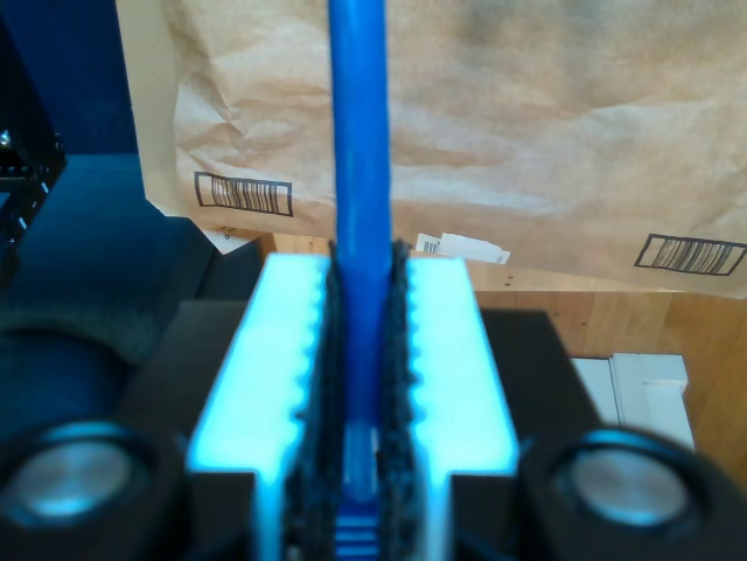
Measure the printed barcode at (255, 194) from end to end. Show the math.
Real span ≈ 7.3 cm
Edge pixels: (195, 188), (291, 199)
Span in the image = √((291 − 195)² + (199 − 188)²) = 97 px
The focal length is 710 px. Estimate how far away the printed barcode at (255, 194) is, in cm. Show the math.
Distance = focal length × real span / span in the image = 710 × 7.3 / 97 = 53.4 cm
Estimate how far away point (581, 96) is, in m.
0.506
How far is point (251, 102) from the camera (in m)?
0.524
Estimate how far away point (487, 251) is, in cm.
59.3
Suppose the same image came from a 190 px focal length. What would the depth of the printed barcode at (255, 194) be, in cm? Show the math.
Distance = focal length × real span / span in the image = 190 × 7.3 / 97 = 14.3 cm
